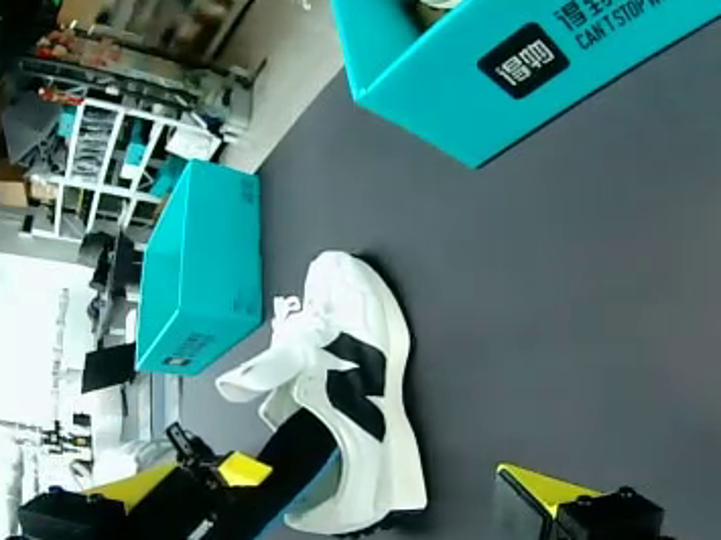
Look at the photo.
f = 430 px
Say which is more distant from the camera: the spot at pixel (539,118) or the spot at pixel (39,108).

the spot at pixel (39,108)

How much farther than the spot at pixel (384,380) is the spot at pixel (200,256) from the camera? Roughly is fine.

0.3 metres

What is the depth value of the spot at pixel (57,407)? Roughly is fine.

3.2 metres

For this image, determine the depth of the spot at pixel (23,120). Roughly is fine.

2.5 metres

distance from camera to the spot at pixel (133,246)? Roughly is fine.

3.6 metres

Length of the straight line joining the spot at pixel (539,118) and the spot at pixel (57,407)? Roughly is fine.

4.5 metres

